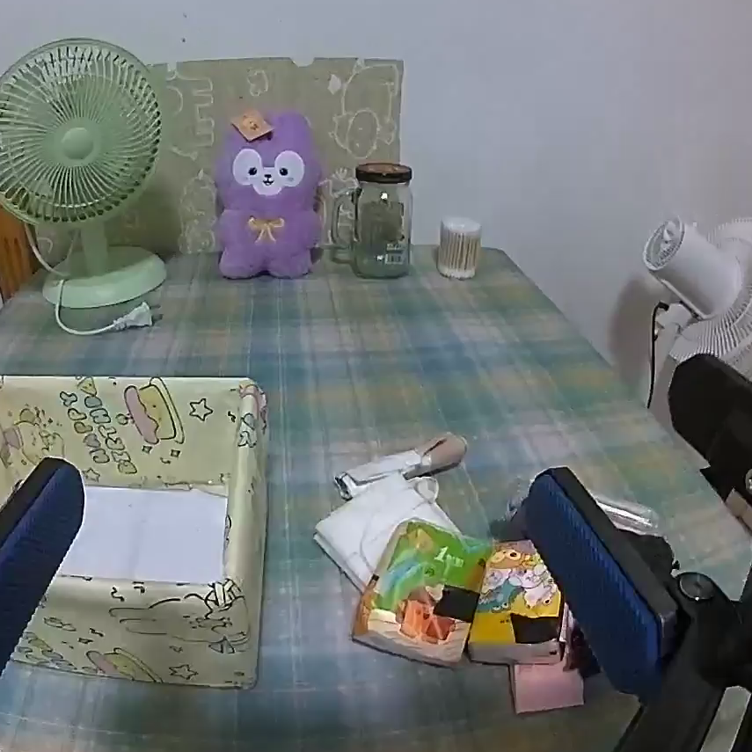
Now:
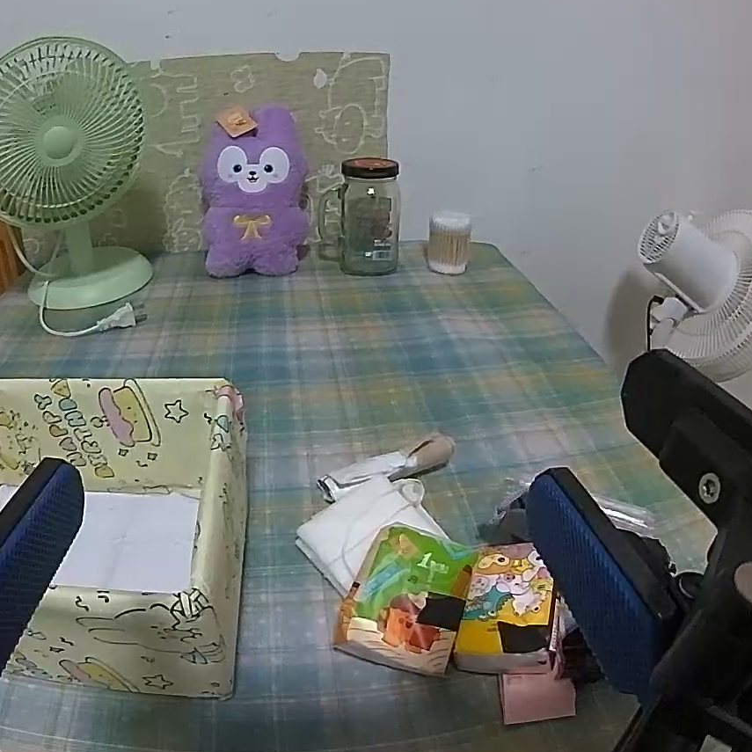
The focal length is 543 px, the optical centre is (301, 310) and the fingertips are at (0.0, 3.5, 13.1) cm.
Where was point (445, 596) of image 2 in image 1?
[460, 589]
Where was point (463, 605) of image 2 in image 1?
[477, 598]
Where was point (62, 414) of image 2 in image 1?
[87, 411]
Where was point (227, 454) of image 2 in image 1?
[253, 450]
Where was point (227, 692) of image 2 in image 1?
[250, 681]
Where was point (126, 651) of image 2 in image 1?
[155, 641]
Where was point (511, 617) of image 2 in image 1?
[523, 609]
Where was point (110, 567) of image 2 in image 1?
[131, 562]
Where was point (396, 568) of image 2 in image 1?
[414, 561]
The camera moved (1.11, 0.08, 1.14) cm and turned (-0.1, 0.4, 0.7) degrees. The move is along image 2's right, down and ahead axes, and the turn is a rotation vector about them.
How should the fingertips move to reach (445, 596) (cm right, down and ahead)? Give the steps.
Same point in image 1: (460, 589)
Lens distortion: too large to triangulate
Depth by eye ≈ 23.9 cm
Right of the camera ≈ 7.3 cm
Down from the camera ≈ 14.4 cm
Offset = (right, down, depth) - fingertips = (7.3, 14.4, 23.9) - (0.0, 3.5, 13.1) = (7.3, 10.9, 10.8) cm
Would closing now pinch that exact spot? no
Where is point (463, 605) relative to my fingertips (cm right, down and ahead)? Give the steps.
Same point in image 1: (477, 598)
Lens distortion: too large to triangulate
Depth by eye ≈ 23.7 cm
Right of the camera ≈ 8.2 cm
Down from the camera ≈ 15.0 cm
Offset = (right, down, depth) - fingertips = (8.2, 15.0, 23.7) - (0.0, 3.5, 13.1) = (8.2, 11.5, 10.6) cm
Would closing now pinch that exact spot? no
